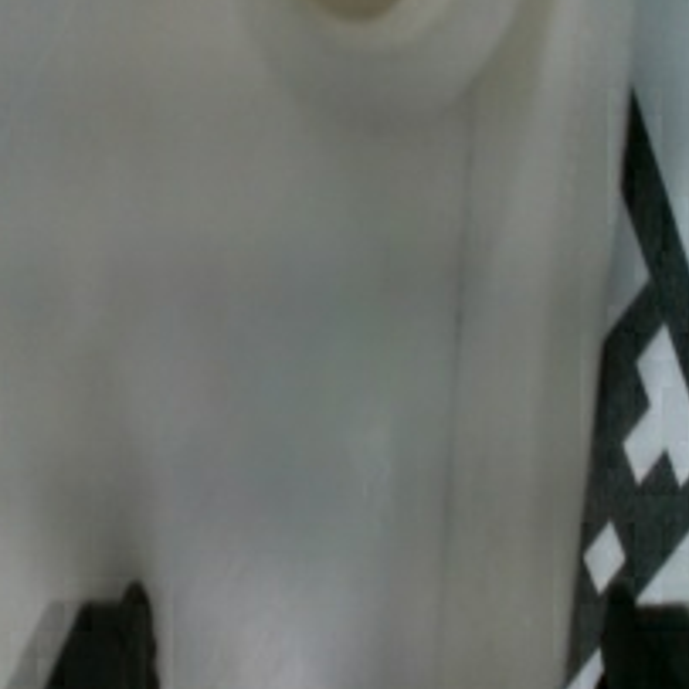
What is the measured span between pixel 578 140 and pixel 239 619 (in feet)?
0.225

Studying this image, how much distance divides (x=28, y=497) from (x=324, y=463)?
44mm

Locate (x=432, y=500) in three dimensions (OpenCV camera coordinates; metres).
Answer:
(0.015, 0.015, 0.089)

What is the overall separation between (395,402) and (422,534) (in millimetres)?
15

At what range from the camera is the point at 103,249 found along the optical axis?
2.96 inches

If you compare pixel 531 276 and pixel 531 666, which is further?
pixel 531 666

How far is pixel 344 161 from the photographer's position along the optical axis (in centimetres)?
7.7

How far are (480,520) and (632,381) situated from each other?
0.099 feet

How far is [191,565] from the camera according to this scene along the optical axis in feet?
0.279

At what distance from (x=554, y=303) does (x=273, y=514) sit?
0.046 m

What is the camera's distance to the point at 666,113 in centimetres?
8.6

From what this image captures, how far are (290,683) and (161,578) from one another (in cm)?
2.4

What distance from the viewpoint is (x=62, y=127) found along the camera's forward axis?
7.2 centimetres

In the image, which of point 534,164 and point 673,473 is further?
point 673,473

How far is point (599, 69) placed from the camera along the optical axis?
0.274 feet

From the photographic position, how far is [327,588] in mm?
89

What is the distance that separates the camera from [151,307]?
7.7 centimetres

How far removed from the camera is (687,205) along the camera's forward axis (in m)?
0.089

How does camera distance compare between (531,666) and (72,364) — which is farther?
(531,666)

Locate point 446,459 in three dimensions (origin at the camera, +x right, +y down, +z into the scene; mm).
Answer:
(17, 11, 88)

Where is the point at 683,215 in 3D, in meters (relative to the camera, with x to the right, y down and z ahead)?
(0.056, -0.012, 0.090)
